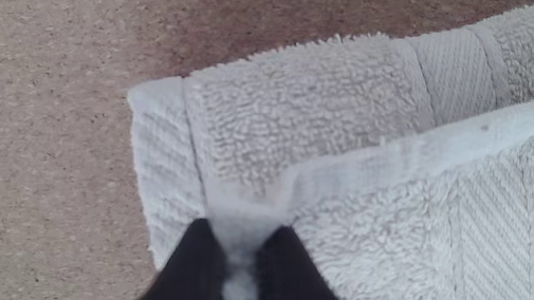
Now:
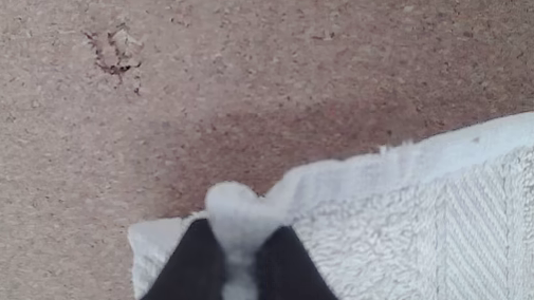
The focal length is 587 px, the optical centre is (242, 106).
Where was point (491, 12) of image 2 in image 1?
out of view
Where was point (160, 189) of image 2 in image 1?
[161, 55]
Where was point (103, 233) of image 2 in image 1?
[103, 107]
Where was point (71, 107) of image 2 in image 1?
out of view
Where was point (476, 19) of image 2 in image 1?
out of view
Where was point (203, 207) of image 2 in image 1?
[206, 71]
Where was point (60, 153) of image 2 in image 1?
[62, 26]
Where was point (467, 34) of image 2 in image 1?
out of view
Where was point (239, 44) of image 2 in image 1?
out of view
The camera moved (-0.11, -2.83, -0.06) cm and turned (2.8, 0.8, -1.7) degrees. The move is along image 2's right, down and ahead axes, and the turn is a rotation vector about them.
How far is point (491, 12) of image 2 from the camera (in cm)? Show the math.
Match in image 1: out of view, so can't triangulate
Depth by eye ~ 14.5 cm
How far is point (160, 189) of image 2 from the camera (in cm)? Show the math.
Match in image 1: (161, 55)
Lens distortion: small
With the camera's turn undone = (161, 55) rotated by (-2.8, -0.8, 1.7) degrees = (154, 81)
Parallax in y = 81 - 189 = -108 px
Pixels from centre = 81 - 106 = -25 px
Depth = (focal length * move down - pixels from centre * move ahead) / parallax = (587 * (-2.83) - (-25) * (-0.06)) / (-108) = (-1661.21 - 1.5) / (-108) = -1662.71 / (-108) = 15.4 cm
